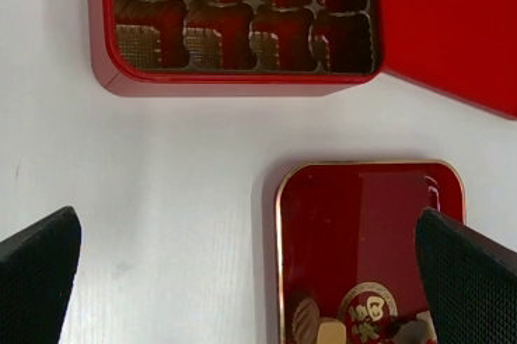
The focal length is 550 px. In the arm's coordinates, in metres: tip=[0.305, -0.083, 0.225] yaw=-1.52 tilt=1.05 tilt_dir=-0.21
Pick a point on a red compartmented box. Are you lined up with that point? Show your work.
Red compartmented box: at (265, 7)
Going straight down, the gripper lands at: (108, 224)
Error right in the picture ≈ 0.087 m
Error up in the picture ≈ 0.137 m
Picture right, in the arm's axes = (cos(yaw), sin(yaw)) = (cos(-1.52), sin(-1.52)) = (0.051, -0.999)
Picture up, in the arm's axes = (-sin(yaw), cos(yaw)) = (0.999, 0.051)
Move = error right × picture right + error up × picture up = 0.087 × (0.051, -0.999) + 0.137 × (0.999, 0.051) = (0.141, -0.080) m
New position = tip + move = (0.305, -0.083) + (0.141, -0.080) = (0.446, -0.163) m
Distance to move = √(0.141² + (-0.080)²) = 0.162 m
Lined up (within 0.02 m)? 0.162 ≥ 0.02, so no
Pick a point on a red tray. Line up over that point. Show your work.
Red tray: at (346, 216)
Going straight down, the gripper lands at: (108, 224)
Error right in the picture ≈ 0.172 m
Error up in the picture ≈ 0.004 m
Picture right, in the arm's axes = (cos(yaw), sin(yaw)) = (cos(-1.52), sin(-1.52)) = (0.051, -0.999)
Picture up, in the arm's axes = (-sin(yaw), cos(yaw)) = (0.999, 0.051)
Move = error right × picture right + error up × picture up = 0.172 × (0.051, -0.999) + 0.004 × (0.999, 0.051) = (0.013, -0.172) m
New position = tip + move = (0.305, -0.083) + (0.013, -0.172) = (0.318, -0.255) m
Distance to move = √(0.013² + (-0.172)²) = 0.172 m
Lined up before the move (within 0.02 m)? 0.172 ≥ 0.02, so no
